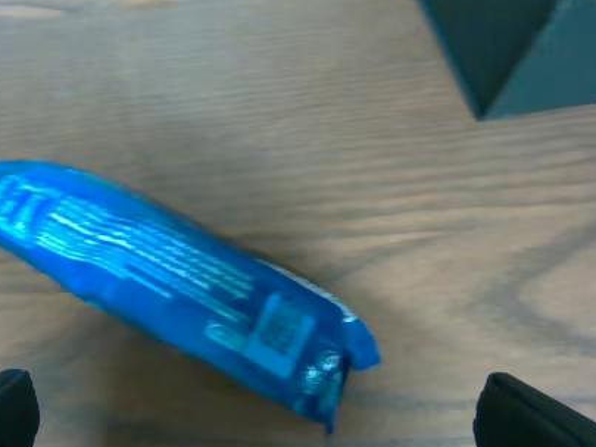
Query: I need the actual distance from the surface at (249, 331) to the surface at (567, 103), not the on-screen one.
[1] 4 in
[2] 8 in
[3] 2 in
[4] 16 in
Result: 2
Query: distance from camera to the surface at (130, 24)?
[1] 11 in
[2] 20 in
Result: 1
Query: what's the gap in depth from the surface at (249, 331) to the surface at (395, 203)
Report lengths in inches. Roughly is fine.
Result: 3 in
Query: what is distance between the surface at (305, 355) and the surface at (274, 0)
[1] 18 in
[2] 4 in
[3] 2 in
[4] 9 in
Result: 4
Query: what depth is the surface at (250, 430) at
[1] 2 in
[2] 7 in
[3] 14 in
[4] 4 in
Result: 2
